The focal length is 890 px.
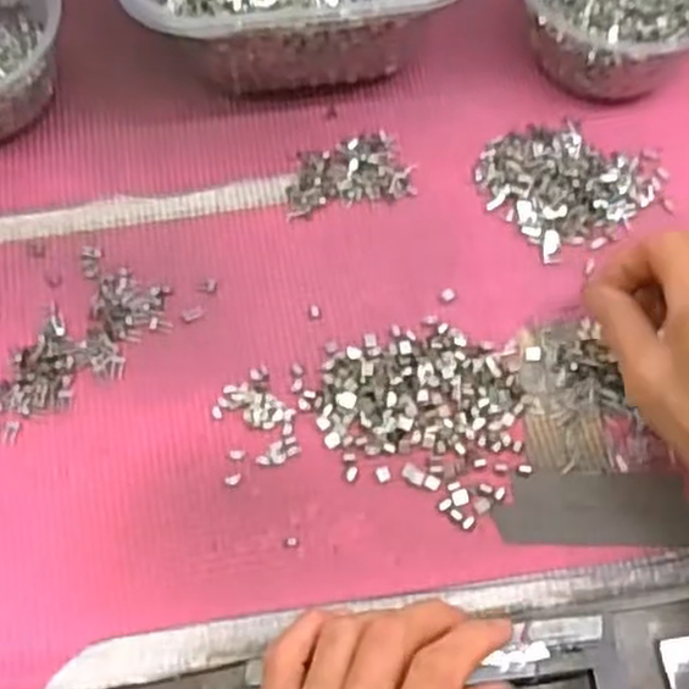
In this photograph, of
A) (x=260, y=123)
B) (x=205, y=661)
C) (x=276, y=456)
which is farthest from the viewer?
(x=260, y=123)

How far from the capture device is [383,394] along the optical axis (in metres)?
0.408

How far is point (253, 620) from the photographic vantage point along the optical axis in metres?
0.372

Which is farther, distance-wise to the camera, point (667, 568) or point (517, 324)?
point (517, 324)

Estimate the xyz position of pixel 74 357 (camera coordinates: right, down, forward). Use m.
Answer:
(-0.125, 0.007, 0.424)

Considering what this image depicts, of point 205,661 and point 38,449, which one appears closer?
point 205,661

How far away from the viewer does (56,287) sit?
0.446 metres

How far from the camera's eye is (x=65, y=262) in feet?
1.479

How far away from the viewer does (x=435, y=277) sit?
17.52 inches

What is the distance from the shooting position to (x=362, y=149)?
18.66 inches

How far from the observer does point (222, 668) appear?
367 millimetres

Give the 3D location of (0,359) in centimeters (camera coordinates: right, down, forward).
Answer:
(-16.0, 0.8, 42.8)

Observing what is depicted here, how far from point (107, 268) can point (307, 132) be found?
0.129m

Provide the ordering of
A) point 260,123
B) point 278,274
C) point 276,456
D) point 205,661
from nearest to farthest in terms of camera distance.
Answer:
point 205,661 → point 276,456 → point 278,274 → point 260,123

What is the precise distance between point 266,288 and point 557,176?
16.1 cm

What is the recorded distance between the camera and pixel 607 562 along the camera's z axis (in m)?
0.377

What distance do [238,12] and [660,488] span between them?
0.299 meters

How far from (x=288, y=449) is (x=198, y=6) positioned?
0.222 meters

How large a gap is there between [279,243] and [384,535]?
0.524 feet

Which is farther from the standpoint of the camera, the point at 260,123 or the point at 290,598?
the point at 260,123

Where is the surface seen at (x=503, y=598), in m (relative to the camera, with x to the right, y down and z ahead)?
(0.069, 0.110, 0.373)

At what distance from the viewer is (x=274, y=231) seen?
458 millimetres

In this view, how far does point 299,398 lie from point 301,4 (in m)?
0.191
